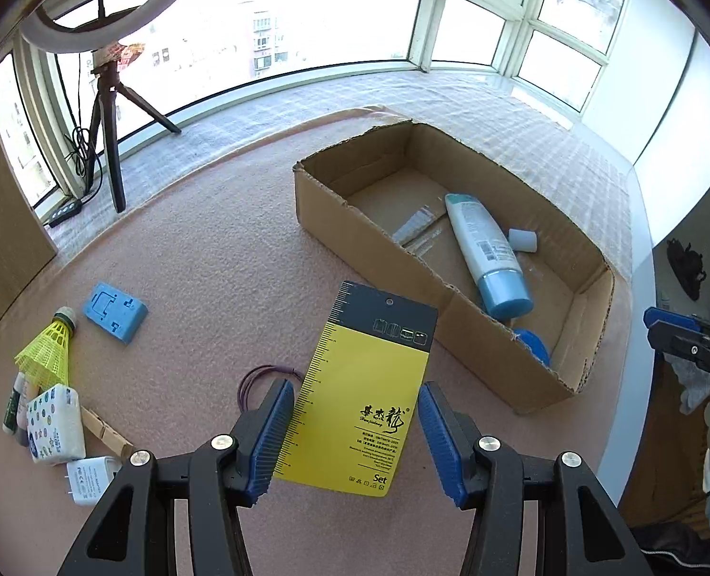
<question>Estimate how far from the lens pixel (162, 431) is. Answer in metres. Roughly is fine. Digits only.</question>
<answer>0.15</answer>
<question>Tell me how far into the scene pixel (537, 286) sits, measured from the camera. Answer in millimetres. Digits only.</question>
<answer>244</answer>
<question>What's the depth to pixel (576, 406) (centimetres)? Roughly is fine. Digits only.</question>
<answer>19</answer>
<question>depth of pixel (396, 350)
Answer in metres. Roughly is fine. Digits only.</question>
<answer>0.13</answer>
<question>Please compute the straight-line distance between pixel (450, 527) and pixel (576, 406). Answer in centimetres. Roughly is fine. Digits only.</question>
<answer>15</answer>
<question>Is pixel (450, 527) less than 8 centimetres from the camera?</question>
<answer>no</answer>
